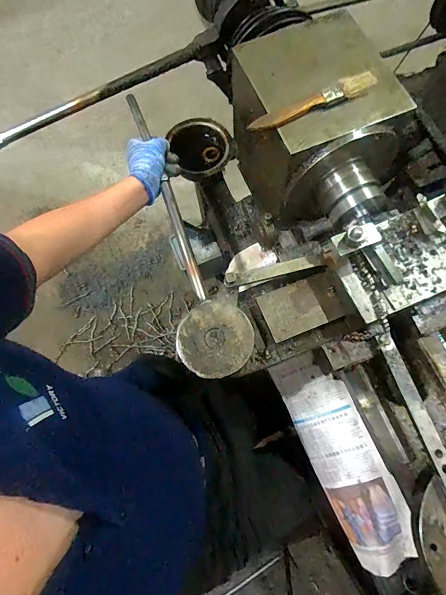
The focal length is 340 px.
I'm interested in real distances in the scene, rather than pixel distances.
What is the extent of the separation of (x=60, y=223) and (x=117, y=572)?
49.6 centimetres

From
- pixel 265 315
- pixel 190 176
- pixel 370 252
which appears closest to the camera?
pixel 370 252

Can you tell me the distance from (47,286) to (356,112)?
130.4cm

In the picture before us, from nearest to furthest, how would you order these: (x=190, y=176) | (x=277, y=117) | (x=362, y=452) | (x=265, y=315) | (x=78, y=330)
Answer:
(x=277, y=117)
(x=265, y=315)
(x=362, y=452)
(x=190, y=176)
(x=78, y=330)

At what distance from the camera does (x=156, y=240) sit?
1499 millimetres

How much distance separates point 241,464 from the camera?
0.607 m

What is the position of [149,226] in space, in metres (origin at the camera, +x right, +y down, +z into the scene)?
(-0.321, -0.311, 1.500)

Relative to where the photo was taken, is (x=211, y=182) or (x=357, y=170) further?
(x=211, y=182)

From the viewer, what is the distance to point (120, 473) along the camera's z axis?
551 millimetres

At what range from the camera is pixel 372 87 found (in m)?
0.384

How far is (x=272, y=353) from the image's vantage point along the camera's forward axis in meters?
0.460

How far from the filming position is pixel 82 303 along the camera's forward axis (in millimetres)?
1389

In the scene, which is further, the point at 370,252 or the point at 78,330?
the point at 78,330

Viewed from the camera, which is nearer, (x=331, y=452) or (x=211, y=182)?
(x=331, y=452)

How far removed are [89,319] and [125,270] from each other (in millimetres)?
249

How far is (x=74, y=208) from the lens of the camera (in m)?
0.462

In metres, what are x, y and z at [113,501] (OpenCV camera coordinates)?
(-0.171, 0.319, 0.536)

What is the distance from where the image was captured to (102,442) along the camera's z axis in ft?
1.799

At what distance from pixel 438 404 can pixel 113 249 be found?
1365 millimetres

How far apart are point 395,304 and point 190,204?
1.150m

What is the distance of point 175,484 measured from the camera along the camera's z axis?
570 mm

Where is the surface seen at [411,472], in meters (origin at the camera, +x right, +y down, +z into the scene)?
(0.243, 0.226, 0.442)

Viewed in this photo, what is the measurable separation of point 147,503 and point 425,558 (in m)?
0.388
